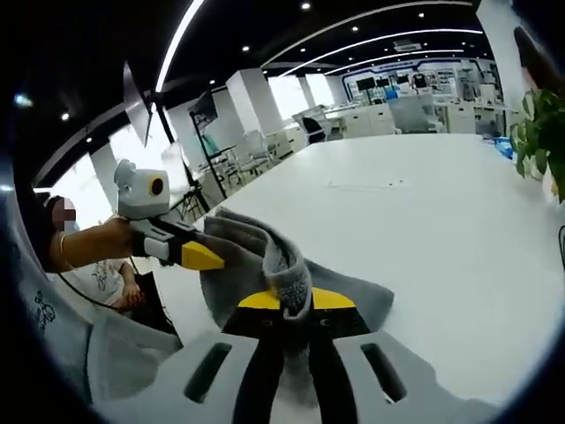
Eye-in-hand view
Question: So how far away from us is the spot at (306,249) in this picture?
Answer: Roughly 37.1 cm.

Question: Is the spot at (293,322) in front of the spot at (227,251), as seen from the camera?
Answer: Yes.

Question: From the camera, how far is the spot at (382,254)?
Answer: Its depth is about 28.6 cm.

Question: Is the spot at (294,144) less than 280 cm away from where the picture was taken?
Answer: No.

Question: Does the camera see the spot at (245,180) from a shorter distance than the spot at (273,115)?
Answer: Yes.

